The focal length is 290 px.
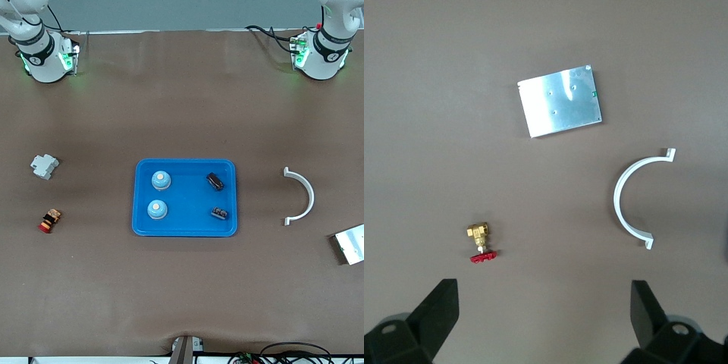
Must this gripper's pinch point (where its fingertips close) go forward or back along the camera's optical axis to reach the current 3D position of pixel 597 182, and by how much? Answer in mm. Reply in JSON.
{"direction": "forward", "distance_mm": 408}

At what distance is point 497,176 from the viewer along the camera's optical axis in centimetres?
58.5

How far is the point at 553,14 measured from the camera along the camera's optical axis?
526mm

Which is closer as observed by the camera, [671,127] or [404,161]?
[671,127]

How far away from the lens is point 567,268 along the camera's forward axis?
0.607 m

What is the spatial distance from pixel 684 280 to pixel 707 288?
5.4 cm

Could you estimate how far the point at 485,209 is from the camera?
598mm

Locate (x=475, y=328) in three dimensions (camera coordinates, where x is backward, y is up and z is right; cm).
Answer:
(-64.6, -32.0, -15.5)

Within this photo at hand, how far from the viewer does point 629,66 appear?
531mm

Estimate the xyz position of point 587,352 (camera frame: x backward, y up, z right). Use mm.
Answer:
(-637, -378, 91)

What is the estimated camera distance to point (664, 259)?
0.588 metres

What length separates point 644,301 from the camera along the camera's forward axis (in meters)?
0.124

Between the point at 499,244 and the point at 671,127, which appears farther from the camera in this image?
the point at 499,244

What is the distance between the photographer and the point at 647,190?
0.566 m

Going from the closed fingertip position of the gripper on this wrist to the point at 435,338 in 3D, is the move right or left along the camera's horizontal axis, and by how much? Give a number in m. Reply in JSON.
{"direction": "left", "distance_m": 0.047}

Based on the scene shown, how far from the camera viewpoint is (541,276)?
614 millimetres

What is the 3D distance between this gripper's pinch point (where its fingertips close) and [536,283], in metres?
0.478

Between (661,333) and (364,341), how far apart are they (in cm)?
10.6

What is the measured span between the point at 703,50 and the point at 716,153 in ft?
0.628

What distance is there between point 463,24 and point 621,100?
1.046 feet

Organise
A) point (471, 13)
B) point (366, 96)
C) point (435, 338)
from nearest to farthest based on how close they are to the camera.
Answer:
point (435, 338)
point (471, 13)
point (366, 96)

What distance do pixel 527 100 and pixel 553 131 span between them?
0.230 ft

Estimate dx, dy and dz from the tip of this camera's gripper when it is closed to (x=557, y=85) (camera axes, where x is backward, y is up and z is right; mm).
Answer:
(-347, 232, 22)

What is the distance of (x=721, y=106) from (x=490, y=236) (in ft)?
1.684

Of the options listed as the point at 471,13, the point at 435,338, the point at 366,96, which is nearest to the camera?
the point at 435,338

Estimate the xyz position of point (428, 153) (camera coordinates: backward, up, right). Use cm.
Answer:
(-58.7, 5.5, -22.8)

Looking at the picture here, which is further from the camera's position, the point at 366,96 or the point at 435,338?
the point at 366,96
